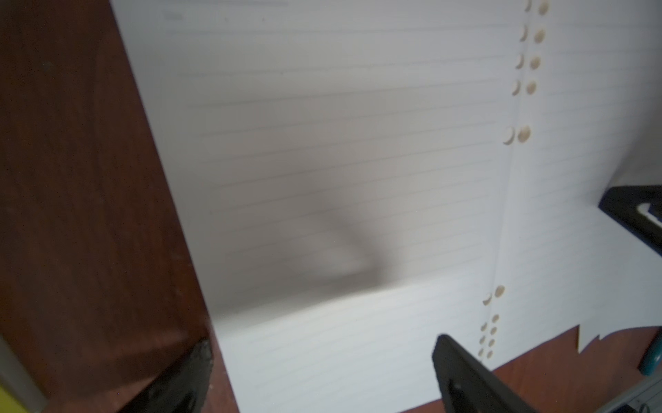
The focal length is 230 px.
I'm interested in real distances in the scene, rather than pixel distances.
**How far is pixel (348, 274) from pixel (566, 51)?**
~14.4 centimeters

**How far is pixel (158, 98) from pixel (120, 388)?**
~10.2 centimeters

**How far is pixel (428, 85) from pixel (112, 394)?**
~16.7 centimeters

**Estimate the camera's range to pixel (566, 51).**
~11.0 centimeters

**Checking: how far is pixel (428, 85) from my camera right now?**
~9.3 centimeters

